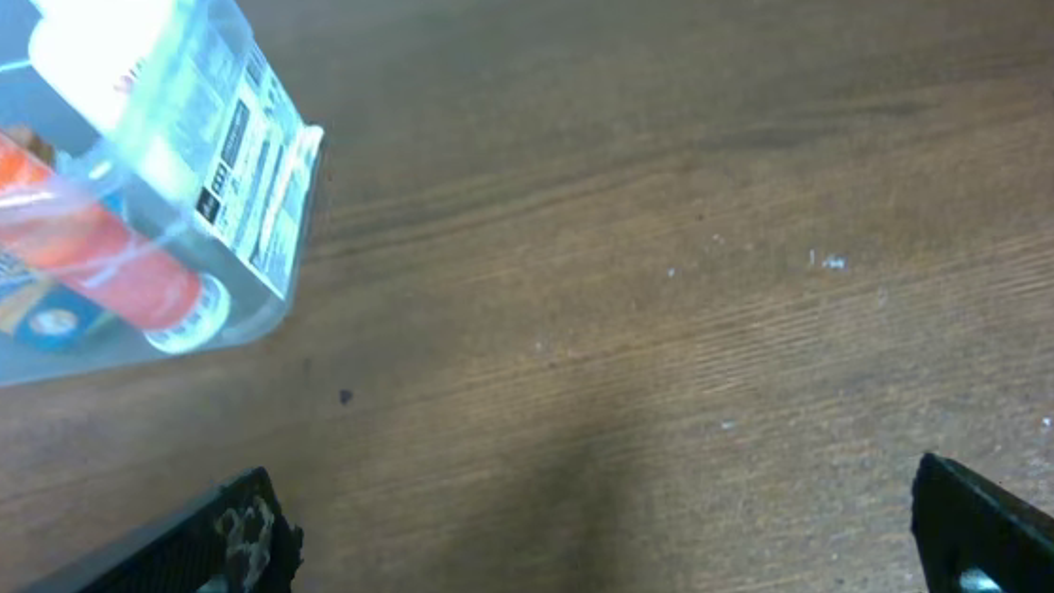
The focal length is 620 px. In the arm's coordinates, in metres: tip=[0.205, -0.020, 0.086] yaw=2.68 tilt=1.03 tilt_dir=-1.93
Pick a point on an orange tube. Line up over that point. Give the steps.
Orange tube: at (85, 240)
Where the gripper would land: (626, 588)
Gap right in the image: about -0.150 m
Gap up in the image: about 0.084 m
Image right, in the arm's axes = (cos(yaw), sin(yaw)) = (cos(2.68), sin(2.68)) = (-0.895, 0.445)
Image up, in the arm's axes = (-sin(yaw), cos(yaw)) = (-0.445, -0.895)
Move = gap right * image right + gap up * image up = -0.150 * (-0.895, 0.445) + 0.084 * (-0.445, -0.895) = (0.097, -0.142) m
Goal = tip + move = (0.205, -0.020) + (0.097, -0.142) = (0.302, -0.162) m
Distance to move = sqrt(0.097^2 + (-0.142)^2) = 0.172 m
Lined up before the move (within 0.02 m)? 0.172 >= 0.02, so no
